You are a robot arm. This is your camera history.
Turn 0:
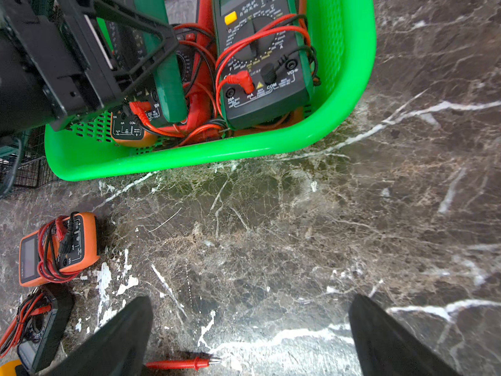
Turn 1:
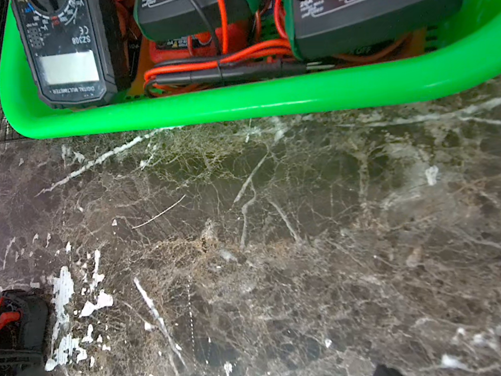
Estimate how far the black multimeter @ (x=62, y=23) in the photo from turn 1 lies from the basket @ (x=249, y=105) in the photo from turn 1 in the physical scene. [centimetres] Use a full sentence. distance from the basket @ (x=249, y=105) in the photo from turn 1 to the black multimeter @ (x=62, y=23) in the photo from turn 1 is roughly 13.7 centimeters
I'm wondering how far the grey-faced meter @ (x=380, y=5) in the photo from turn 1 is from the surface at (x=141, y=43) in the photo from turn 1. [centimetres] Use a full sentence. The distance from the surface at (x=141, y=43) in the photo from turn 1 to the grey-faced meter @ (x=380, y=5) in the photo from turn 1 is 18.4 centimeters.
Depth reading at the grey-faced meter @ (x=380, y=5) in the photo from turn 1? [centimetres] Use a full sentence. The grey-faced meter @ (x=380, y=5) in the photo from turn 1 lies at roughly 16.3 centimeters from the camera.
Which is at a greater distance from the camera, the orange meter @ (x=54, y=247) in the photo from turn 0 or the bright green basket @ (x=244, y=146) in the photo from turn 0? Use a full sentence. Comparing the bright green basket @ (x=244, y=146) in the photo from turn 0 and the orange meter @ (x=54, y=247) in the photo from turn 0, the more distant object is the orange meter.
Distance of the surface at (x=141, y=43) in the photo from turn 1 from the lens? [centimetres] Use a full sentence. Seen from the camera, the surface at (x=141, y=43) in the photo from turn 1 lies at a depth of 26.8 centimeters.
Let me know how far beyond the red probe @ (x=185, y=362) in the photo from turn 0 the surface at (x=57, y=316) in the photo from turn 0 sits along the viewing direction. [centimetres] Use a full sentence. The depth gap between the red probe @ (x=185, y=362) in the photo from turn 0 and the farther surface at (x=57, y=316) in the photo from turn 0 is 7.8 centimeters.
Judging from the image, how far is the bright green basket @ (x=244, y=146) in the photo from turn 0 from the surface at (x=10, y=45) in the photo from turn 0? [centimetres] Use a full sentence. distance from the bright green basket @ (x=244, y=146) in the photo from turn 0 to the surface at (x=10, y=45) in the photo from turn 0 is roughly 15.3 centimeters
